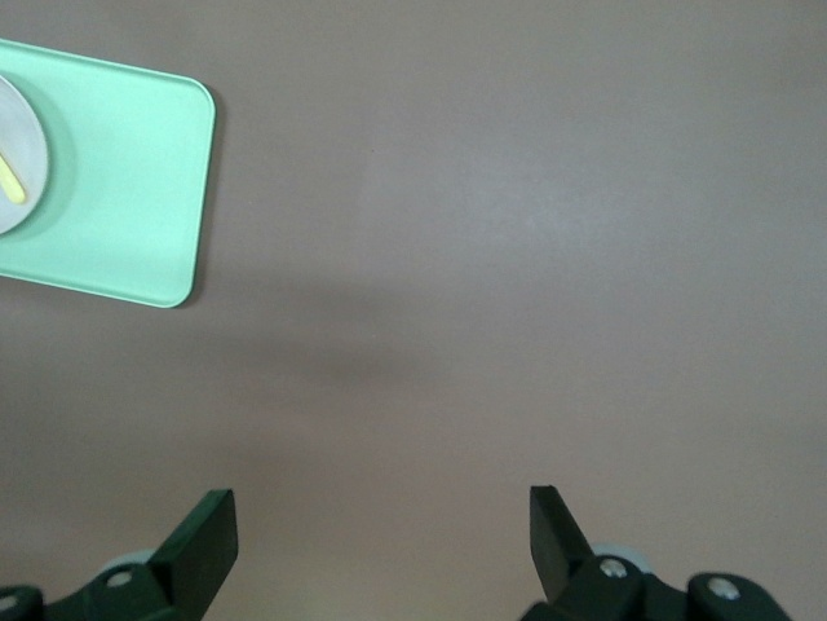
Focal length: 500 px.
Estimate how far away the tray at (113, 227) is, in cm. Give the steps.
True size ~ 27.0 cm
Edges: (79, 290), (110, 62)
Size in the image = sqrt((110 - 79)**2 + (290 - 62)**2) = 230 px
Depth = focal length * true size / size in the image = 500 * 27.0 / 230 = 58.7 cm
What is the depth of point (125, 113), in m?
0.57
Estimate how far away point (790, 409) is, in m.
0.59
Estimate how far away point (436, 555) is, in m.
0.64
